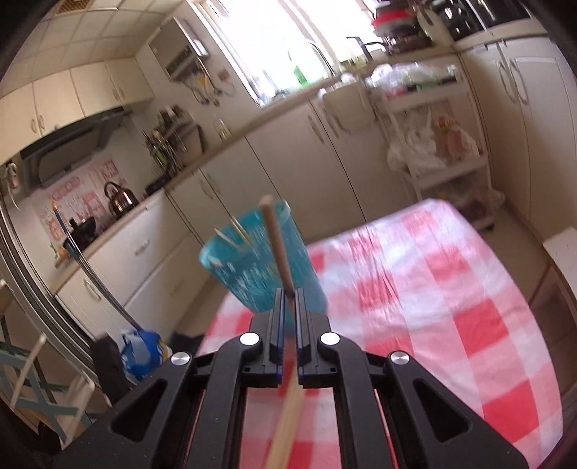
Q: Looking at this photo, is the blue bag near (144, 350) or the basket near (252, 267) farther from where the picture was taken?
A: The blue bag
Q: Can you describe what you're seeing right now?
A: A tilted view of a kitchen, with a black gripper in front of a table that has a pink and white checked cloth and a teal container on it, and with white cabinets, a counter and a window behind.
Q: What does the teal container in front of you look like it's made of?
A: It looks like it's made of plastic.
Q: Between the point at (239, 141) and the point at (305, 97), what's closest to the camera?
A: The point at (305, 97)
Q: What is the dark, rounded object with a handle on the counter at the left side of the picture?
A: A kettle.
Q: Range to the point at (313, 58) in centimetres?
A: 113.1 cm
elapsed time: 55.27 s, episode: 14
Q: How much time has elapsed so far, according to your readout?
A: The elapsed time is 55.27 s.
